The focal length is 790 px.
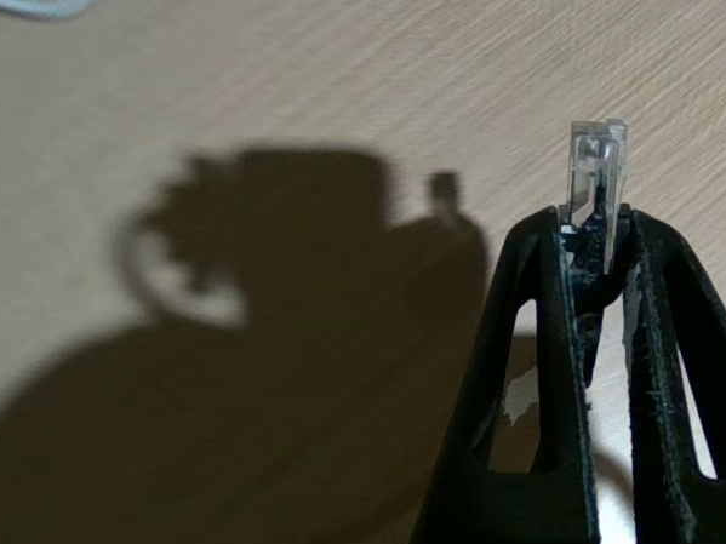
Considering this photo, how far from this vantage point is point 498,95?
0.883 feet

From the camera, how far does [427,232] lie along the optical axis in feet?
0.861

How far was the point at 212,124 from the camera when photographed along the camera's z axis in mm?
290

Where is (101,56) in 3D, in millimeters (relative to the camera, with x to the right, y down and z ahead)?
(-89, -76, 300)

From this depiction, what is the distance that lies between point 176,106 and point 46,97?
43mm

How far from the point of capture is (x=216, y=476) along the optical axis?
0.258m

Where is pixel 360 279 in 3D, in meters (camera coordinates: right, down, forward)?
(0.001, 0.002, 0.263)

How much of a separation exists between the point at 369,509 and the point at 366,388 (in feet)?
0.121

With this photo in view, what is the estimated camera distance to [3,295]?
0.949ft

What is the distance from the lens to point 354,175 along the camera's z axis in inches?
10.78

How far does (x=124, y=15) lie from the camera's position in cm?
30.2

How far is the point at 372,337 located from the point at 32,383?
11.1cm

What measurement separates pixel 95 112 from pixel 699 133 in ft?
0.684

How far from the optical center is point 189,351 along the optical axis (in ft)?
0.887

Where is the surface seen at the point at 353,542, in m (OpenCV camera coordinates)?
(-0.002, 0.082, 0.243)

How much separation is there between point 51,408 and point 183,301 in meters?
0.053

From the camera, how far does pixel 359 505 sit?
246 mm

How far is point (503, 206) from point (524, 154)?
20 mm
